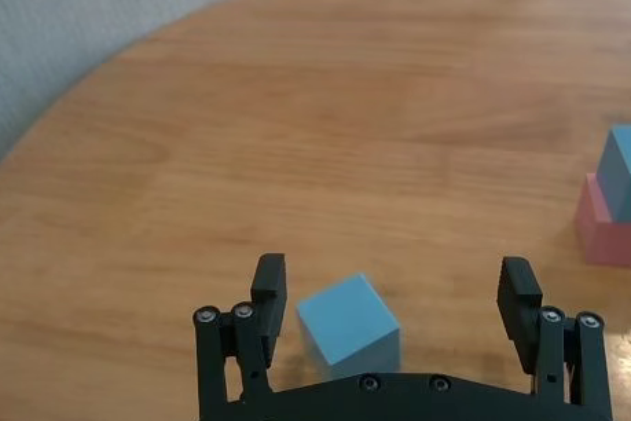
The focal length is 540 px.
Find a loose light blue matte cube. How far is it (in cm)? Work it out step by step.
Position in the image: (348, 322)
Edges: (307, 342), (394, 317)
Apparent size = √((394 - 307)² + (342 - 317)²) = 91 px
Actual size ≈ 3.4 cm
Distance from the camera = focal length × actual size / apparent size = 540 × 3.4 / 91 = 20.2 cm
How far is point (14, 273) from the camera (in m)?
0.27
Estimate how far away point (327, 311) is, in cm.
20.5
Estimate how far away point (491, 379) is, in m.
0.21
